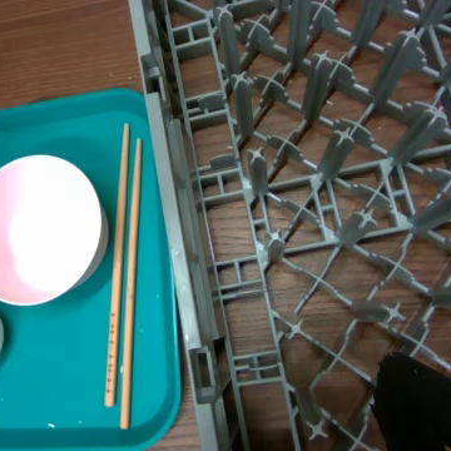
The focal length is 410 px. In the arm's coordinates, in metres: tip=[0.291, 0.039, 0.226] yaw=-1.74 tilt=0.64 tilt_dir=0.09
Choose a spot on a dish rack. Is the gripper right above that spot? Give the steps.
Dish rack: at (387, 187)
Going straight down, the gripper lands at: (237, 322)
Offset right in the image ≈ 0.114 m
Offset up in the image ≈ 0.100 m
Image right, in the arm's axes = (cos(yaw), sin(yaw)) = (cos(-1.74), sin(-1.74)) = (-0.168, -0.986)
Image up, in the arm's axes = (-sin(yaw), cos(yaw)) = (0.986, -0.168)
Move = offset right · image right + offset up · image up = 0.114 · (-0.168, -0.986) + 0.100 · (0.986, -0.168) = (0.079, -0.129) m
New position = tip + move = (0.291, 0.039) + (0.079, -0.129) = (0.370, -0.090) m
Length of the move = √(0.079² + (-0.129)²) = 0.151 m
Lined up (within 0.02 m)? 0.151 ≥ 0.02, so no
